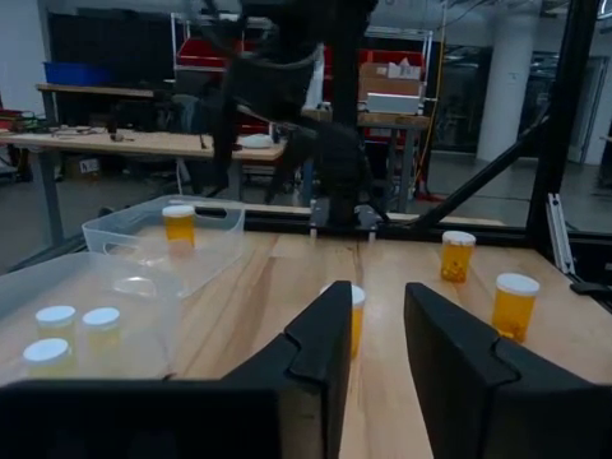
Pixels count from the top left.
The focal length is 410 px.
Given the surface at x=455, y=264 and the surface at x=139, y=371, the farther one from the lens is the surface at x=455, y=264.
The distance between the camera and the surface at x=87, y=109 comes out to 4.04m.
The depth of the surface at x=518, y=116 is 4.95m.
